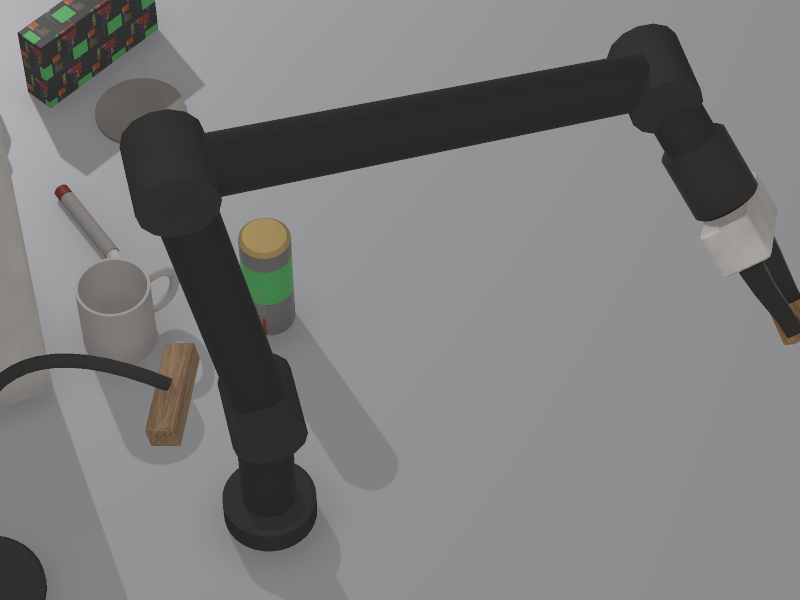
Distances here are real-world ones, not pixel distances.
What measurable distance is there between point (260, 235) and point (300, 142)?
0.428 meters

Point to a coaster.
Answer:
(133, 104)

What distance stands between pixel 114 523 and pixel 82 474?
6.8cm

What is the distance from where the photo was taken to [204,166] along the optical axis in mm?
1819

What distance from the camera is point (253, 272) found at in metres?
2.314

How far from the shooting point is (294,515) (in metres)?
2.218

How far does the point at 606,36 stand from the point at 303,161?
86.0 cm

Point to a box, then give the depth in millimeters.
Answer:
(80, 43), 2571 millimeters

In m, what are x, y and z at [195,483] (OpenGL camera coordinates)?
(-0.202, -0.181, -2.282)

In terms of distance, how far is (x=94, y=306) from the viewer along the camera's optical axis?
238.9cm

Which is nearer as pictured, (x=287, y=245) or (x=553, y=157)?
(x=287, y=245)

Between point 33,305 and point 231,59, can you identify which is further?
point 231,59

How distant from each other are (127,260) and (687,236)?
0.601 metres

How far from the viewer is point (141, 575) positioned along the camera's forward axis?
7.273 feet

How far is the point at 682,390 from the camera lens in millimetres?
2353

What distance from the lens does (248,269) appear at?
2.315 meters

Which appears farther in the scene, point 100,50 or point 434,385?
point 100,50

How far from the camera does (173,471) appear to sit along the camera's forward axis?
2291 mm

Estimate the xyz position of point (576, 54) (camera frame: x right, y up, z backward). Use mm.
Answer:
(202, 282, -2649)
